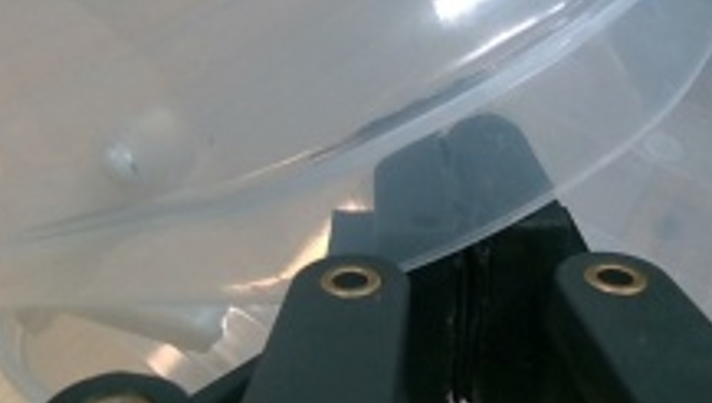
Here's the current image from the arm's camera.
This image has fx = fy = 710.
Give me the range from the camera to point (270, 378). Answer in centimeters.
6.2 centimeters

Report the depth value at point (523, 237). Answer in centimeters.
8.6 centimeters

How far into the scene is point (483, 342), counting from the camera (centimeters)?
8.8 centimeters

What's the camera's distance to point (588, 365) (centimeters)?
6.7 centimeters

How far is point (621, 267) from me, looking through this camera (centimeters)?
7.7 centimeters

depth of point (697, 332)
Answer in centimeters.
6.6 centimeters

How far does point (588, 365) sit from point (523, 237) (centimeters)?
2.2 centimeters

